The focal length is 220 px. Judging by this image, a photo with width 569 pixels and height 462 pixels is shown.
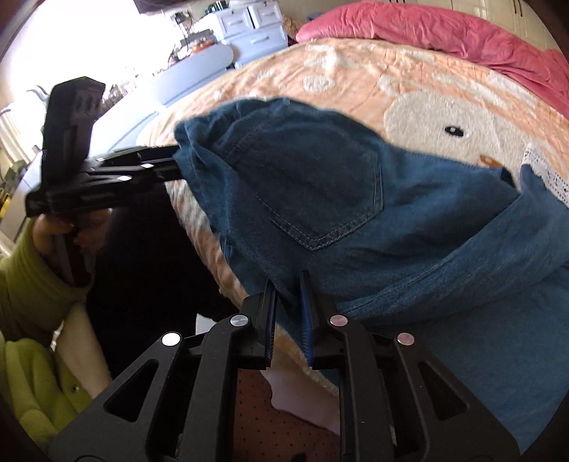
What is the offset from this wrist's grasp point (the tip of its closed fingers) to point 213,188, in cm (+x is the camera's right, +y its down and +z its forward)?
(-4.9, -6.2, 1.1)

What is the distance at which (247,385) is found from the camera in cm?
28.4

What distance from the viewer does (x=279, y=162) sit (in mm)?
150

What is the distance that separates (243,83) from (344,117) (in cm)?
35.6

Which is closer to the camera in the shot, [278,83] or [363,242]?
[363,242]

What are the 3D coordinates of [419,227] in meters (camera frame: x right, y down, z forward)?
(0.079, 0.000, 0.110)

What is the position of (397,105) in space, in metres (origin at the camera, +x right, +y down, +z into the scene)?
(0.151, -0.161, 0.229)

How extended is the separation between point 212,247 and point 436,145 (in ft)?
0.82

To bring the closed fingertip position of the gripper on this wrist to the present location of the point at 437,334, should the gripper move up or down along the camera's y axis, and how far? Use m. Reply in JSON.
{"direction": "down", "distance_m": 0.020}

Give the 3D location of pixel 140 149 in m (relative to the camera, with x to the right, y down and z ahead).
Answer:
(-0.151, -0.081, 0.183)

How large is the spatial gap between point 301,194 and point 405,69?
41.3cm

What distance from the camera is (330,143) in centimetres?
15.3

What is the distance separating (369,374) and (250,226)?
0.09 m

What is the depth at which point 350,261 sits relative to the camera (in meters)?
0.12

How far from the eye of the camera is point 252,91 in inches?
14.33

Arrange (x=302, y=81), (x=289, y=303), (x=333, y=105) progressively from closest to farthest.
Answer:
(x=289, y=303) → (x=333, y=105) → (x=302, y=81)

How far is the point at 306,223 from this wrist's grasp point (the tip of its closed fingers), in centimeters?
4.2

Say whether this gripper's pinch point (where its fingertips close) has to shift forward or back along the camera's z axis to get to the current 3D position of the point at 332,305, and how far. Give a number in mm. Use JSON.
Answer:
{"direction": "back", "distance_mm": 47}

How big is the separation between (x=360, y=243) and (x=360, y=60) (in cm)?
46.8

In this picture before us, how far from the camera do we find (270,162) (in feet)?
0.49

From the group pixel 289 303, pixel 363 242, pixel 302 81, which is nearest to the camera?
pixel 289 303

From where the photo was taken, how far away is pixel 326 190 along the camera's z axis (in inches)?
5.64

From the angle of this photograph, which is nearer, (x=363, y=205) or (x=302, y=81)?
(x=363, y=205)

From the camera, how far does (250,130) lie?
160 millimetres

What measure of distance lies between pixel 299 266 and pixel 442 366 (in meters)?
0.09

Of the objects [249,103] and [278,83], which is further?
[278,83]

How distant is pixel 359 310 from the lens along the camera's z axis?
4.11 inches
